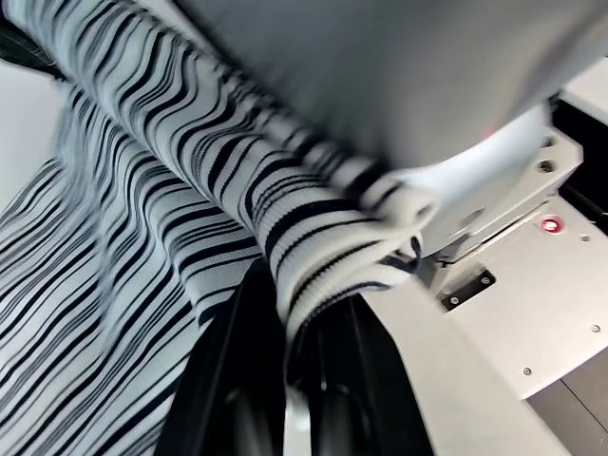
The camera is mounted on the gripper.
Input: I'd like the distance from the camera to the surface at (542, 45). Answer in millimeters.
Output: 97 mm
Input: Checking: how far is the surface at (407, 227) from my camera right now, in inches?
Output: 2.5 in
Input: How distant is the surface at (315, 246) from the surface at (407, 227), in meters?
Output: 0.021 m
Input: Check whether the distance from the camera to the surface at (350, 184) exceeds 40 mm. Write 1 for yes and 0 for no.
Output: 1
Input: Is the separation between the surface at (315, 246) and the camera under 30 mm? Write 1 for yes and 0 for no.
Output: 0
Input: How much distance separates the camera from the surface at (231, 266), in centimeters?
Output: 9.7 cm
